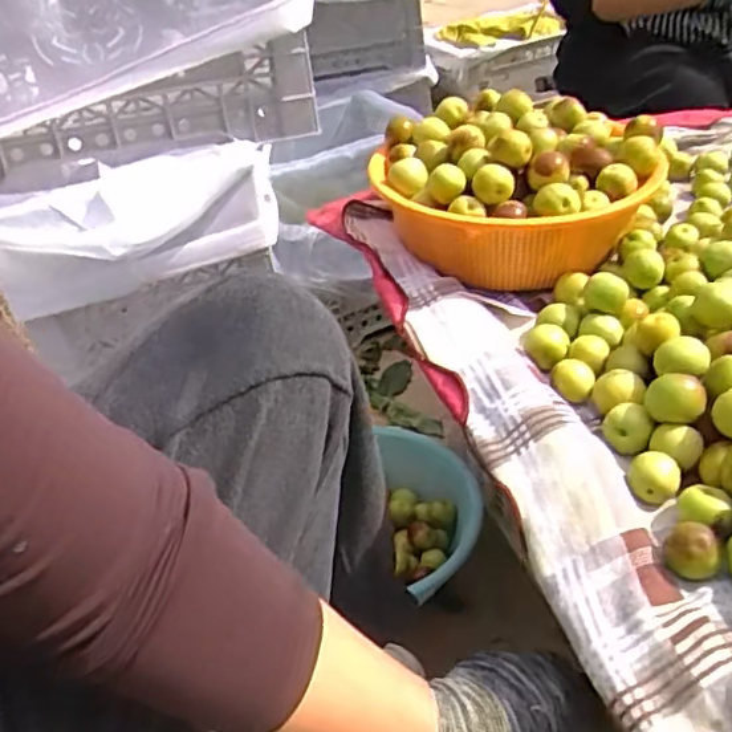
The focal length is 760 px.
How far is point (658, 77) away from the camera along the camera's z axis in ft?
3.105

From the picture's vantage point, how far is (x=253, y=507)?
0.438m

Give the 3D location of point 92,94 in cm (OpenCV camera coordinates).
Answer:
(-27.0, -26.8, 75.4)

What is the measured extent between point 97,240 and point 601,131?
0.494 metres

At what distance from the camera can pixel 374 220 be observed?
789mm

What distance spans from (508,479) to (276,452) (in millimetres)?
159

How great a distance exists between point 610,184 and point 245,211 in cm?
37.3

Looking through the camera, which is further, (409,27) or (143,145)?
(409,27)

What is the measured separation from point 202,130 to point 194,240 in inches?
4.55

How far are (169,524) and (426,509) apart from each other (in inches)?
24.95

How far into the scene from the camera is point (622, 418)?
20.20 inches

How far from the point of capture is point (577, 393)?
0.565m

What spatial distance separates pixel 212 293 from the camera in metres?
0.463

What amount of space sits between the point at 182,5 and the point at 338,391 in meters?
0.479

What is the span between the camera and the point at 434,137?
719 mm

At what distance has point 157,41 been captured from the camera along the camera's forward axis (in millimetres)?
752

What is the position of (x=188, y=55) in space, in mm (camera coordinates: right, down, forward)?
(-176, -309, 760)

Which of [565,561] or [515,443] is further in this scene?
[515,443]

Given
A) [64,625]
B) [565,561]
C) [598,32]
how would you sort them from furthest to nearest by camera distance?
1. [598,32]
2. [565,561]
3. [64,625]

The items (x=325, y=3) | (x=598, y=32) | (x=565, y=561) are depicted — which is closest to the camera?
(x=565, y=561)

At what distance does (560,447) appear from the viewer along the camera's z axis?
0.493 metres

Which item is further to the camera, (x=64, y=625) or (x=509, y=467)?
(x=509, y=467)

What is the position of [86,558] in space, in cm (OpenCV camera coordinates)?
(-10.3, 7.1, 28.3)
